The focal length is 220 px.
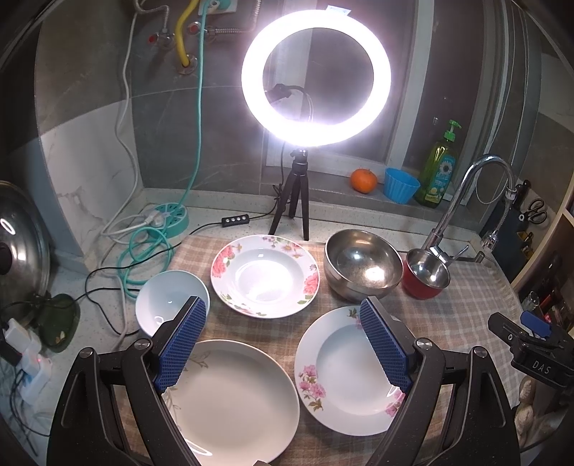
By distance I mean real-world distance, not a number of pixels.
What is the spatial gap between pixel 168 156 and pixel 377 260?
0.556 meters

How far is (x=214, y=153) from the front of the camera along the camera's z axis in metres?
0.498

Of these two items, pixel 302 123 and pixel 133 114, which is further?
pixel 133 114

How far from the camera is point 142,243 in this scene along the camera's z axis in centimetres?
44.7

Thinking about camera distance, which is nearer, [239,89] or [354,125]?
[354,125]

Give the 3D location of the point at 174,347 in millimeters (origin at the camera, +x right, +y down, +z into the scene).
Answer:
(-44, 44, 73)

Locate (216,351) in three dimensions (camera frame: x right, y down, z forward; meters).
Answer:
(-0.089, 0.151, 0.257)

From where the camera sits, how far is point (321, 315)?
1.103 ft

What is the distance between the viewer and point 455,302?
37.3 centimetres

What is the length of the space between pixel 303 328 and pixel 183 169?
0.482 meters

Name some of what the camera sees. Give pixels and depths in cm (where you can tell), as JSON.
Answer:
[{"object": "red-sided steel bowl", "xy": [427, 278]}, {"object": "pink-flowered deep plate", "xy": [341, 369], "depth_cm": 26.7}, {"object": "plain white plate", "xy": [237, 398], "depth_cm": 22.5}, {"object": "red-flowered deep plate", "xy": [266, 276], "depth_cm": 38.3}, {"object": "large steel bowl", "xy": [362, 265], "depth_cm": 39.3}, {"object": "tripod", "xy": [294, 201]}]

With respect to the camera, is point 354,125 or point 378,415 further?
point 354,125

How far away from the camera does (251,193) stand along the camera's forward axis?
567 millimetres

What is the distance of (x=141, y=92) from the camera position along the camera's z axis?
372 millimetres

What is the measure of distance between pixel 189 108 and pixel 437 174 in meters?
0.679

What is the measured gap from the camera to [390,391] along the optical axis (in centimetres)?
23.2

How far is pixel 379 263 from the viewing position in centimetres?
38.8

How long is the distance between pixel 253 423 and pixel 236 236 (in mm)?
396
